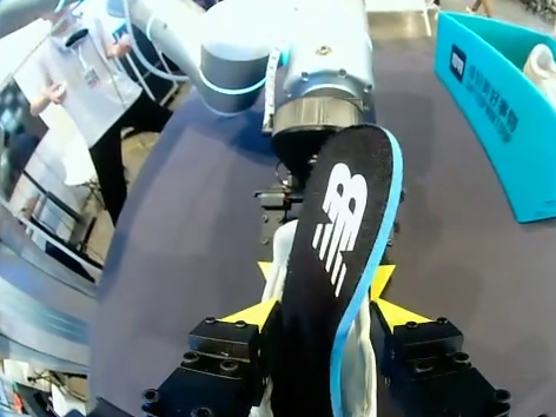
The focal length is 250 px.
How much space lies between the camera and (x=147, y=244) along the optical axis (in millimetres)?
360

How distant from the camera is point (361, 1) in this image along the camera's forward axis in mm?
232

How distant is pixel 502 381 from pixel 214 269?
340mm

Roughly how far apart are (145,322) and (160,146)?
38.7cm

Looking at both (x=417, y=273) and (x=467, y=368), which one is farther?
(x=417, y=273)

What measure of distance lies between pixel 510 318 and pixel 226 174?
41.3 centimetres

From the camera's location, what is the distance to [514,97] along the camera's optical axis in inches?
6.05

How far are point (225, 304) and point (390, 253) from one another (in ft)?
0.616

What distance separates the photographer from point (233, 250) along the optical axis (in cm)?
29.7

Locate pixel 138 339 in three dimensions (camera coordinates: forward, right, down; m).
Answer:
(0.274, -0.207, 0.178)

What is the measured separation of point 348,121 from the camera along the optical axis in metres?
0.146

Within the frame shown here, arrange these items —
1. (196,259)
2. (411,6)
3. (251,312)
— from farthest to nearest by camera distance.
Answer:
(411,6), (196,259), (251,312)

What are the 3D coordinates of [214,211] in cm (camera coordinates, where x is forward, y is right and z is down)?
(34.2, -8.9, 0.4)

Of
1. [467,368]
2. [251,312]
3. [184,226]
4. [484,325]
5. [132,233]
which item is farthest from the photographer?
[132,233]

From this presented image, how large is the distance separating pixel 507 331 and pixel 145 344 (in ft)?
1.394

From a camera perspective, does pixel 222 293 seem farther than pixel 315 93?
Yes

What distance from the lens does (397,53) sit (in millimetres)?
453

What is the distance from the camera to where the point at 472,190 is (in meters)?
0.228

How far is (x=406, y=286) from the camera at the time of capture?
206mm

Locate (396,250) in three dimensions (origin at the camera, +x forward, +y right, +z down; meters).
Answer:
(0.229, 0.119, 0.043)

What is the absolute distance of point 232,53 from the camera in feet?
0.768

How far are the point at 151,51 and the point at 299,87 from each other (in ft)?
10.128
